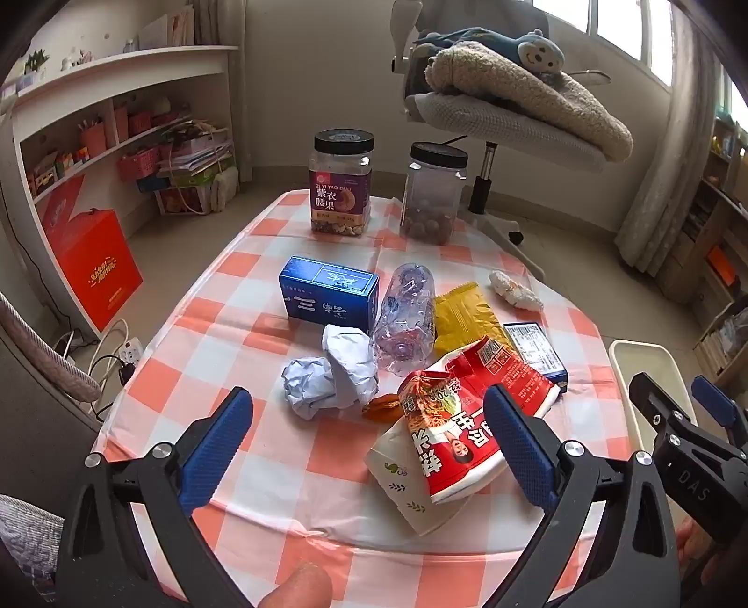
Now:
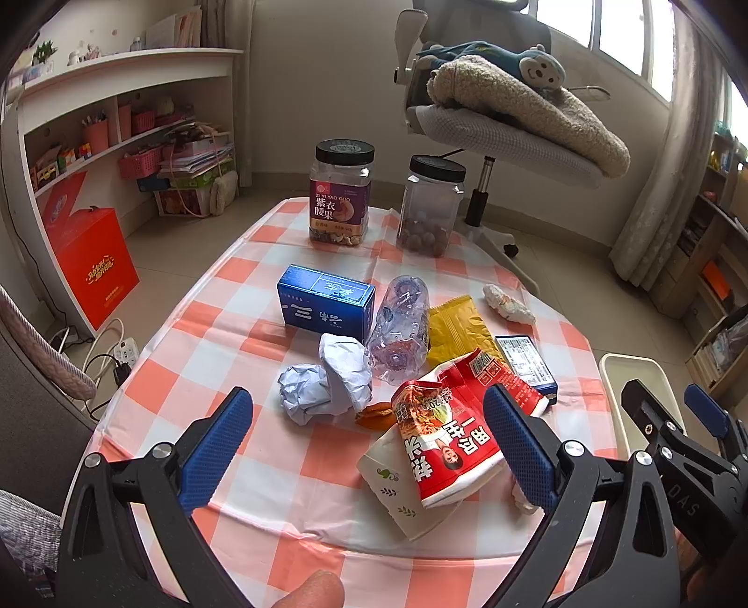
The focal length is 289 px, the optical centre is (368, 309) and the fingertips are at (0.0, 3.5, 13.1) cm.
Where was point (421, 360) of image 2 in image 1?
[428, 349]
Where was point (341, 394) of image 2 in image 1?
[346, 386]
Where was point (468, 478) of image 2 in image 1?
[477, 472]
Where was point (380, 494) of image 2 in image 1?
[388, 489]
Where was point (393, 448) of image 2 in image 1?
[401, 441]
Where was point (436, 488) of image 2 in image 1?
[446, 483]
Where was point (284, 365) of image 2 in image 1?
[288, 359]
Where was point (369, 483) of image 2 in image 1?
[377, 478]
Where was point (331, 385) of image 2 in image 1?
[335, 377]
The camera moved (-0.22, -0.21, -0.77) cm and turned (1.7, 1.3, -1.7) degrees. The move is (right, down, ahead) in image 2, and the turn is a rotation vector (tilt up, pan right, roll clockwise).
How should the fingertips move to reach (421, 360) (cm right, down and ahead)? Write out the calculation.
Match in image 1: (428, 349)
Lens distortion: small
Corrected for the turn = (428, 349) rotated by (-1.7, -1.3, 1.7) degrees = (420, 359)
Parallax in x = 420 − 421 = -1 px, too small to triangulate
Estimated depth ≈ 23.8 cm
Right of the camera ≈ 4.5 cm
Down from the camera ≈ 4.3 cm
From the fingertips = (right, down, depth) − fingertips = (4.5, 4.3, 23.8) − (0.0, 3.5, 13.1) = (4.5, 0.8, 10.7) cm
Between the fingers? no
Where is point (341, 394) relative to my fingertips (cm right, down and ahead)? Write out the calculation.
Match in image 1: (346, 386)
Lens distortion: small
Corrected for the turn = (346, 386) rotated by (-1.7, -1.3, 1.7) degrees = (337, 395)
Parallax in x = 337 − 341 = -4 px, too small to triangulate
Estimated depth ≈ 23.5 cm
Right of the camera ≈ -2.2 cm
Down from the camera ≈ 7.1 cm
From the fingertips = (right, down, depth) − fingertips = (-2.2, 7.1, 23.5) − (0.0, 3.5, 13.1) = (-2.2, 3.6, 10.4) cm
Between the fingers? no
